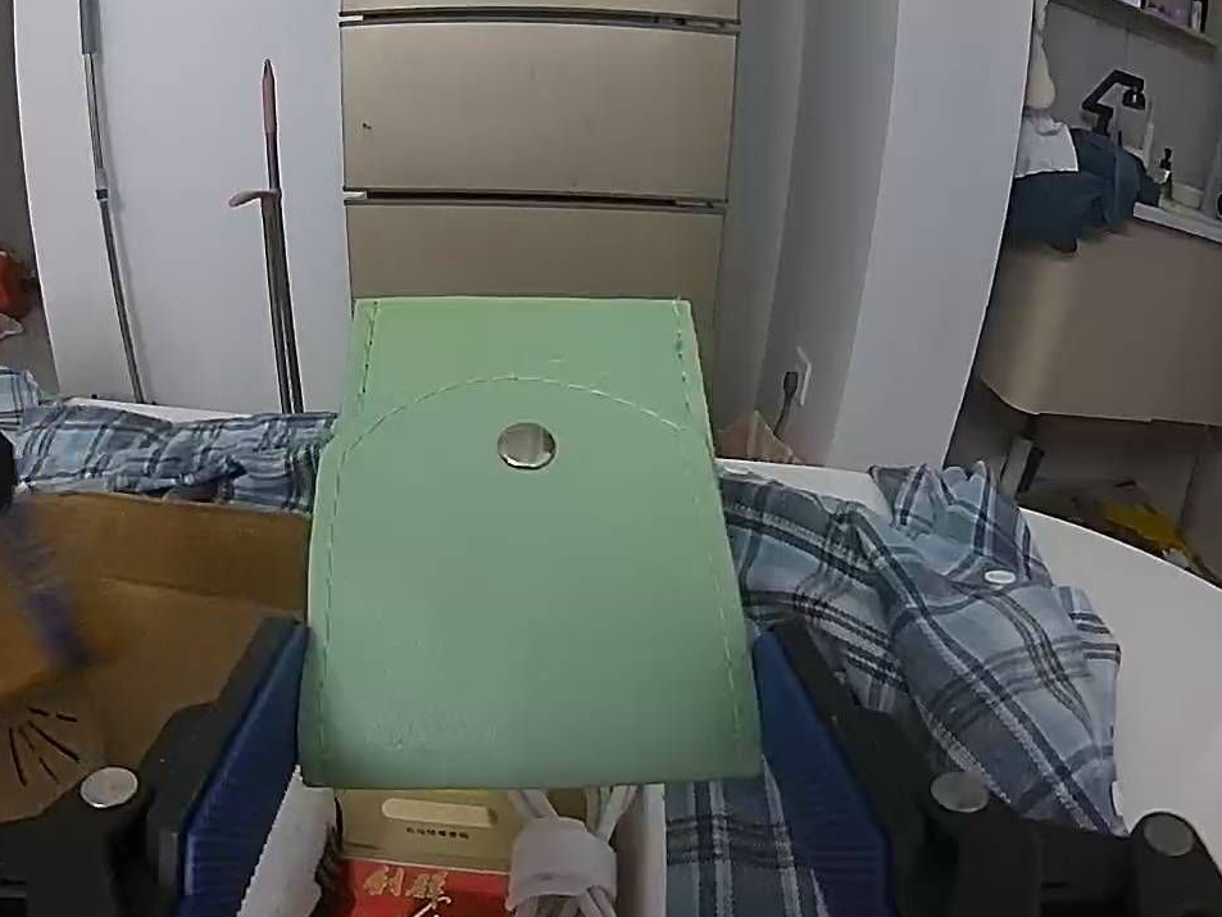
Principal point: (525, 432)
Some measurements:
Q: quick one: x, y, z of the green pouch from the camera in inches? axes x right, y down, z forward.
A: 0.0, 1.1, 4.7
